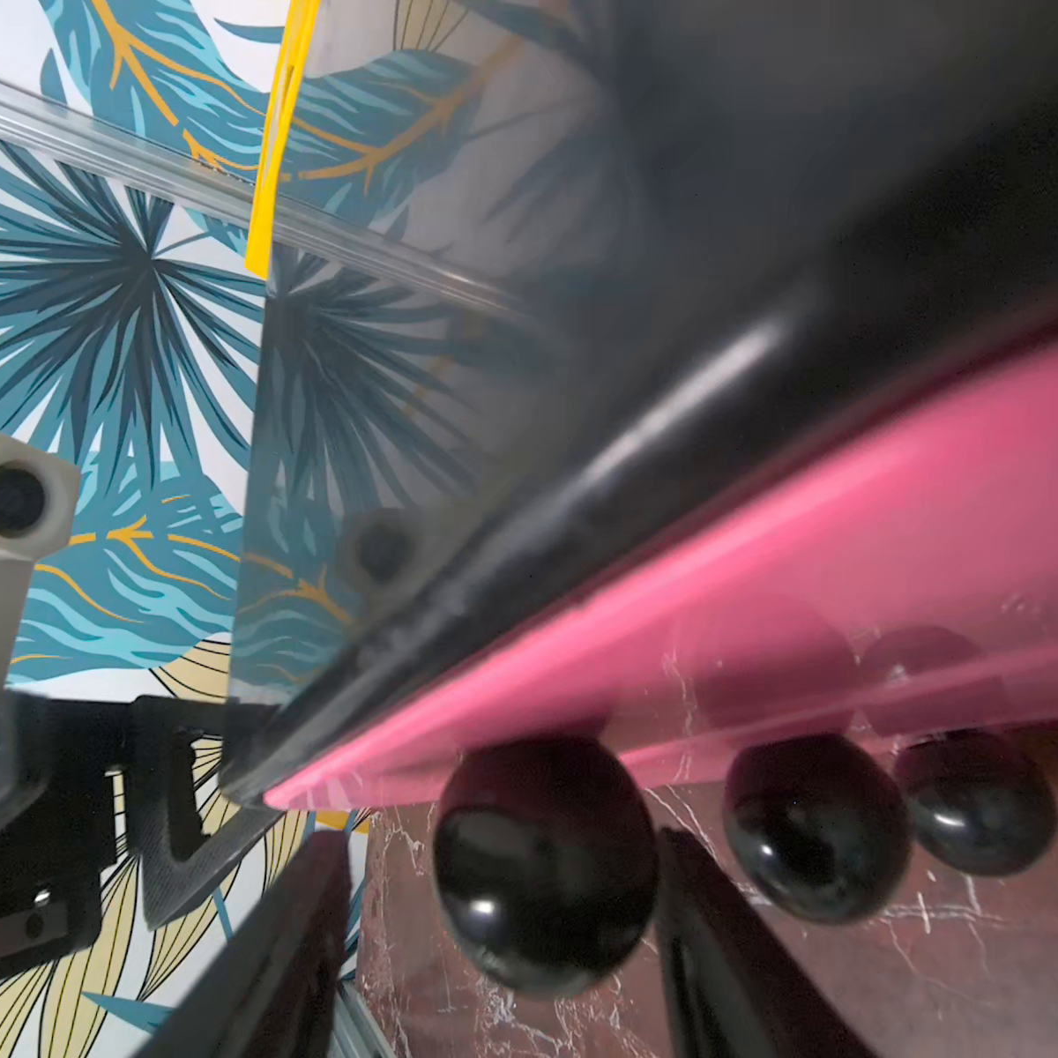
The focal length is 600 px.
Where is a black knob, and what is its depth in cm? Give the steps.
Pixel: (542, 835)
Edges: (437, 880), (655, 855)
Apparent size = sqrt((655 - 437)**2 + (880 - 855)**2) = 219 px
Physical size ~ 2.8 cm
Distance from the camera = focal length * physical size / apparent size = 600 * 2.8 / 219 = 7.7 cm
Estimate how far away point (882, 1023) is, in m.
0.175
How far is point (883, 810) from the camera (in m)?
0.102
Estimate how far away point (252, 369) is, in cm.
63.6
